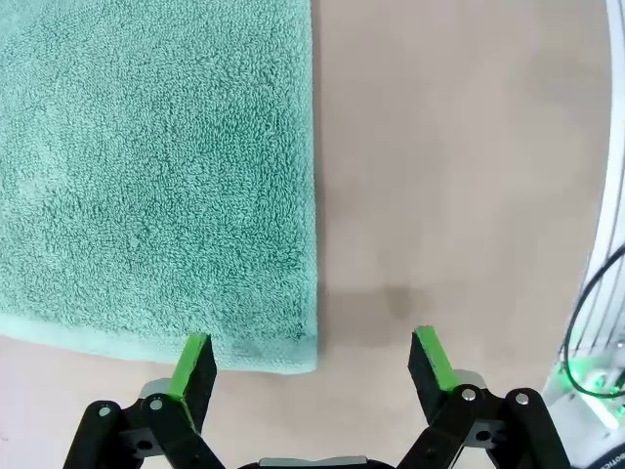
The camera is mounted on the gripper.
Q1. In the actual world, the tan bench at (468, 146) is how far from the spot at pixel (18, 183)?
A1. 21.6 centimetres

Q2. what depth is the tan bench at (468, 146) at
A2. 12.8 centimetres

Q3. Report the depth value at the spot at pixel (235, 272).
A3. 14.8 centimetres

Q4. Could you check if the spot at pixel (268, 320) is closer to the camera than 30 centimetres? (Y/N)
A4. Y

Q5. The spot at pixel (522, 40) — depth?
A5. 11.1 centimetres

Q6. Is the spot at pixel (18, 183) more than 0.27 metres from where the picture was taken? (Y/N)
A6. N

